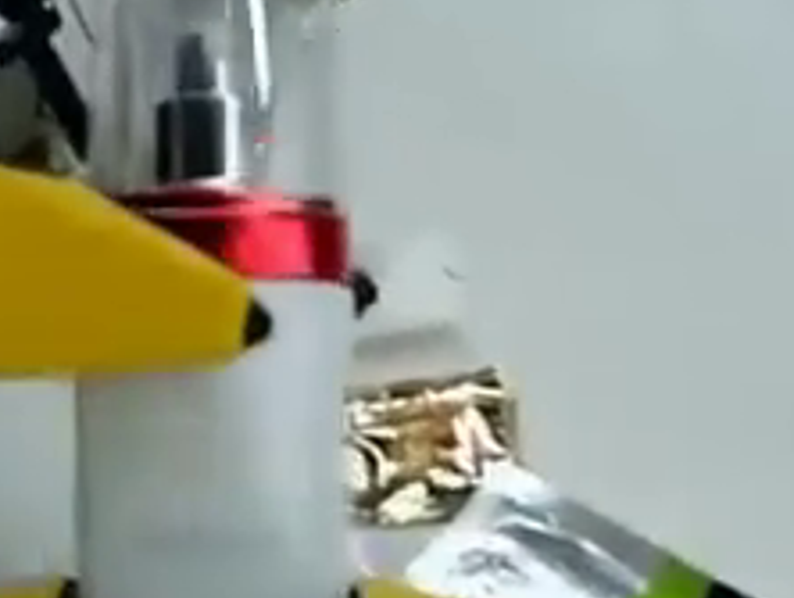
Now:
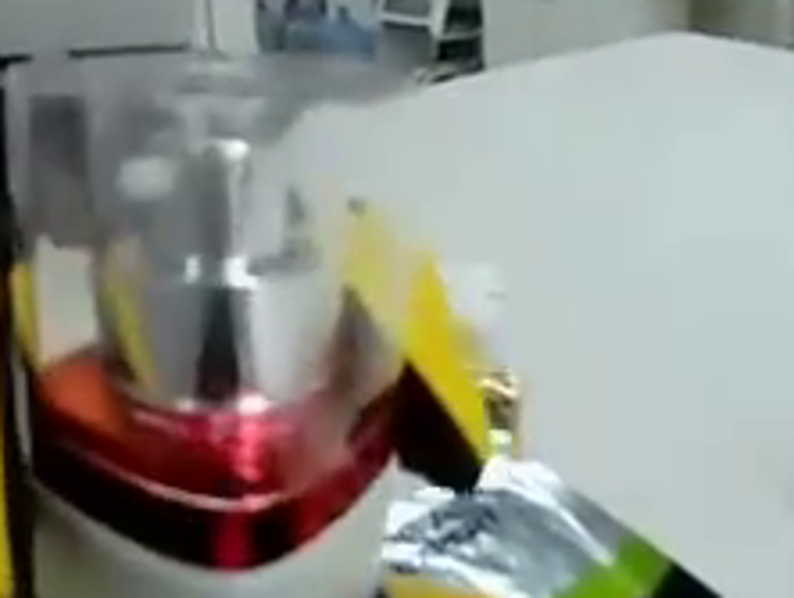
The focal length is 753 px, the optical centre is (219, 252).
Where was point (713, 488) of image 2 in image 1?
[743, 463]
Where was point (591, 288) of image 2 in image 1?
[560, 229]
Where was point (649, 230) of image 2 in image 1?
[604, 135]
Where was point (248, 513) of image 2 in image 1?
moved
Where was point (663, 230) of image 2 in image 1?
[619, 131]
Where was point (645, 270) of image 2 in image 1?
[612, 189]
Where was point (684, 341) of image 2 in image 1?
[675, 275]
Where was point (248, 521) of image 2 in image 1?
moved
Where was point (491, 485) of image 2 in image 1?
[503, 524]
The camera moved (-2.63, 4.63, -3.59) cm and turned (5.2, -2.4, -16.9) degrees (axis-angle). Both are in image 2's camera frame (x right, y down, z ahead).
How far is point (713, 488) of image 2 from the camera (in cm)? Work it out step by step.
Match in image 1: (743, 463)
Lens distortion: too large to triangulate
Estimated depth: about 20.5 cm
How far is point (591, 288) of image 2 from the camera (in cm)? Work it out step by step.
Match in image 1: (560, 229)
Lens distortion: too large to triangulate
Estimated depth: about 34.0 cm
